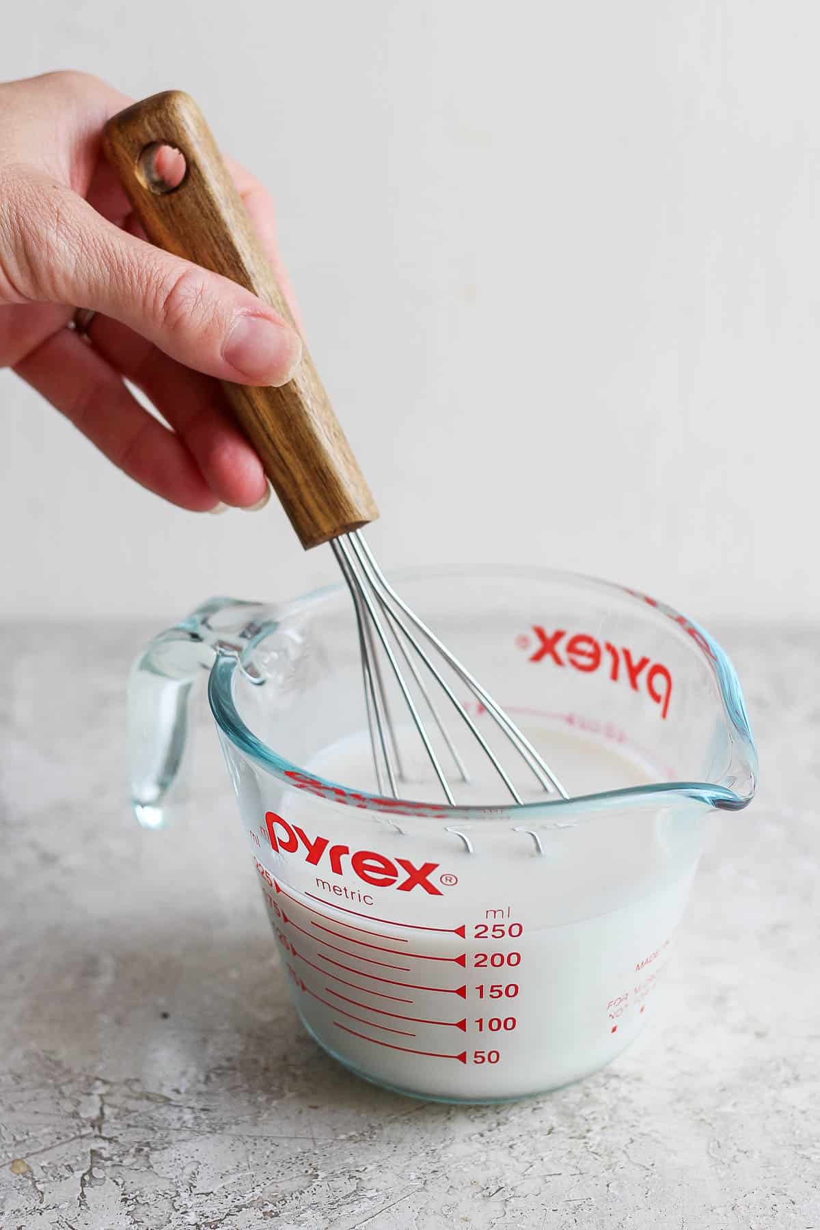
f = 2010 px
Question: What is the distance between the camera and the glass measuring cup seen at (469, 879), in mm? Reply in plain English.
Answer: The depth of the glass measuring cup seen at (469, 879) is 383 mm.

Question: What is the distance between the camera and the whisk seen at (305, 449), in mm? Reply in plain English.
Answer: The depth of the whisk seen at (305, 449) is 414 mm.

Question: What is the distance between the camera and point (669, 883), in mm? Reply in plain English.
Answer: The depth of point (669, 883) is 392 mm.

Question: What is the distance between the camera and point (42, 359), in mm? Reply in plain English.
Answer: The depth of point (42, 359) is 516 mm.

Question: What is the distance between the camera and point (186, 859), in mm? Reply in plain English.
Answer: The depth of point (186, 859) is 507 mm.

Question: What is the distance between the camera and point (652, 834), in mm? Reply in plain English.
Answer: The depth of point (652, 834) is 387 mm.

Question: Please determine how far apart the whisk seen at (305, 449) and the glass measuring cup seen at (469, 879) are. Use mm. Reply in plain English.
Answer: The whisk seen at (305, 449) and the glass measuring cup seen at (469, 879) are 96 mm apart.

